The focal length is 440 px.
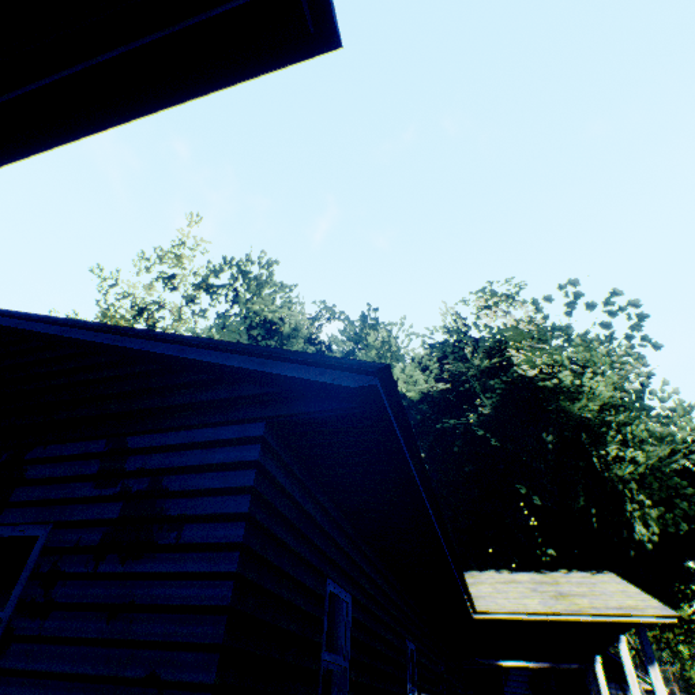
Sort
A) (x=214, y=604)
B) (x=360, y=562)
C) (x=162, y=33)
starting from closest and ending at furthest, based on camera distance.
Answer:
(x=162, y=33) → (x=214, y=604) → (x=360, y=562)

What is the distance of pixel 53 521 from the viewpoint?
412cm

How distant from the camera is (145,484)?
4093mm

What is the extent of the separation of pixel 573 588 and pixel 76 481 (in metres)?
13.7

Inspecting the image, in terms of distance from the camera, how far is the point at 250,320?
23280 mm

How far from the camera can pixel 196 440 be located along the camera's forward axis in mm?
4256

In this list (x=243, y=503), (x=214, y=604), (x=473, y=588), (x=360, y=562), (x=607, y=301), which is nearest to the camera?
(x=214, y=604)

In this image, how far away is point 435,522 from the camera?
5.85m

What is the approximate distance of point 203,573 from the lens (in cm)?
336

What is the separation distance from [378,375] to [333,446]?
1.41 meters

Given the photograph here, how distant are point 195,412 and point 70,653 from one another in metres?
2.17

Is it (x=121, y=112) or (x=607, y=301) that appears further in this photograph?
(x=607, y=301)

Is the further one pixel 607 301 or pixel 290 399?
pixel 607 301

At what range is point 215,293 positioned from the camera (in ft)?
79.8

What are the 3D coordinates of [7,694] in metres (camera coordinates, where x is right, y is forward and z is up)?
(-2.59, 3.18, -2.65)

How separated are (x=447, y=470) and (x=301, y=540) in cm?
1690

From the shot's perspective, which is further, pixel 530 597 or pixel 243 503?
pixel 530 597

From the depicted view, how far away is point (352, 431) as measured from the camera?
4.26 m

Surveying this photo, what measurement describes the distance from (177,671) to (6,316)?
213 inches

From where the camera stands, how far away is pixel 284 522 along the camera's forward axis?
4220 mm

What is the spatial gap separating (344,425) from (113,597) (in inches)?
93.7

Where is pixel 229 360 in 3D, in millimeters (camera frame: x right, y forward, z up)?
(-1119, 4090, -132)

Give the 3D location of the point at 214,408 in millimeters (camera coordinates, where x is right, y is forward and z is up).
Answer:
(-1385, 4475, -640)
